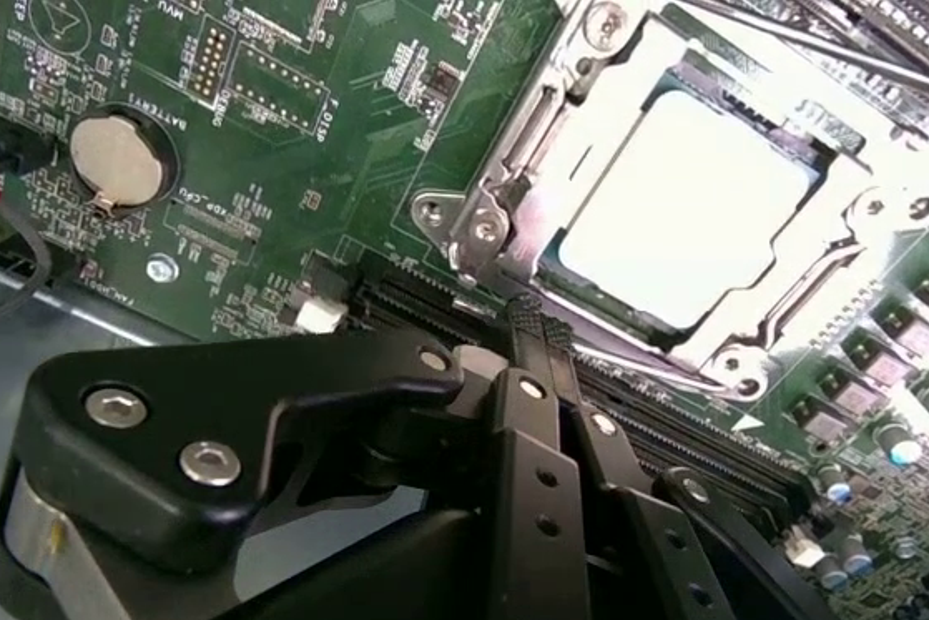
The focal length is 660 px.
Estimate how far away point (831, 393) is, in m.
0.168
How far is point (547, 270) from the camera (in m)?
0.155
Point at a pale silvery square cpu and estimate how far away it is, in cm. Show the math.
Pixel: (685, 200)
Edge pixels: (629, 304), (748, 128)
Size in pixels = sqrt((748 - 629)**2 + (304 - 128)**2) = 212 px
Actual size ~ 4.4 cm
Depth = focal length * actual size / size in pixels = 660 * 4.4 / 212 = 13.7 cm
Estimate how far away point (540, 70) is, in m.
0.131
